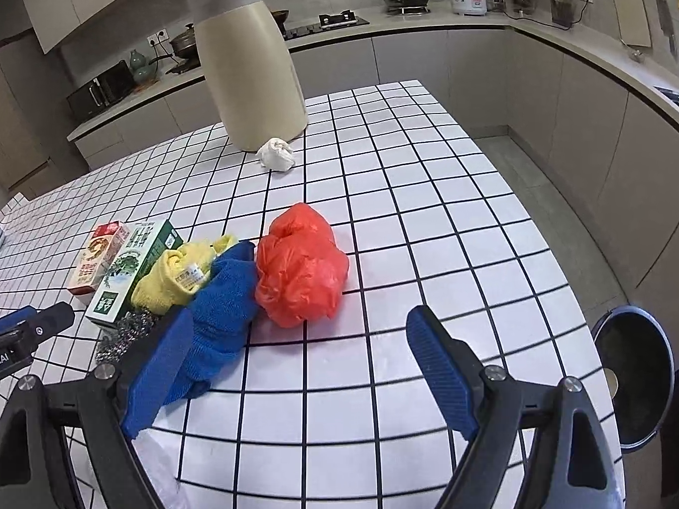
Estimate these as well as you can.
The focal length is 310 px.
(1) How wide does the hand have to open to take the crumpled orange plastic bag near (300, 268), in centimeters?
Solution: It measures about 6.6 cm.
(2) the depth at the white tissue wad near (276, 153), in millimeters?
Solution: About 362 mm from the camera.
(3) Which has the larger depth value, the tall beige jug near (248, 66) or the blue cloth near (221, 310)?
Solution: My answer is the tall beige jug.
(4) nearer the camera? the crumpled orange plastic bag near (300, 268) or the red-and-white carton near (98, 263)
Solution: The crumpled orange plastic bag, it seems.
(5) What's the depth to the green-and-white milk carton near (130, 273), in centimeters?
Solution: Around 26.6 cm.
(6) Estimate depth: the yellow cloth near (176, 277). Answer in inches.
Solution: The yellow cloth near (176, 277) sits about 8.5 in away.
